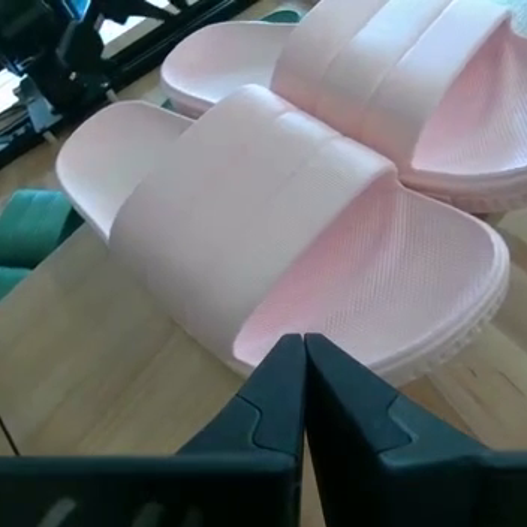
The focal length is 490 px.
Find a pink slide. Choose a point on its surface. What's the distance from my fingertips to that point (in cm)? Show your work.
Where the fingertips would meet: at (308, 353), depth: about 10.9 cm
Pink slide: at (259, 217), depth: about 16.2 cm
Forward = object depth - fingertip depth = 16.2 - 10.9 = 5.3 cm
Right of the fingertips: about -1.1 cm
Down from the fingertips: about -3.6 cm
Distance = sqrt(forward^2 + right^2 + down^2) = sqrt(5.3^2 + (-1.1)^2 + (-3.6)^2) = 6.5 cm
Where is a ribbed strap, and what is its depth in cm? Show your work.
Location: (262, 174)
Opposite edges: (158, 298), (319, 123)
Size in pixels = sqrt((319 - 158)^2 + (298 - 123)^2) = 238 px
Physical size: about 8.8 cm
Depth = focal length * physical size / size in pixels = 490 * 8.8 / 238 = 18.1 cm
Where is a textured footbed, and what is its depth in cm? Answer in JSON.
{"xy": [393, 285], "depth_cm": 16.7}
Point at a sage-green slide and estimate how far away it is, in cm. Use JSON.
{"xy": [14, 241], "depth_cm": 47.1}
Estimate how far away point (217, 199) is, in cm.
16.9
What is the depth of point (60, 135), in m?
0.691
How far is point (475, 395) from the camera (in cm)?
30.0
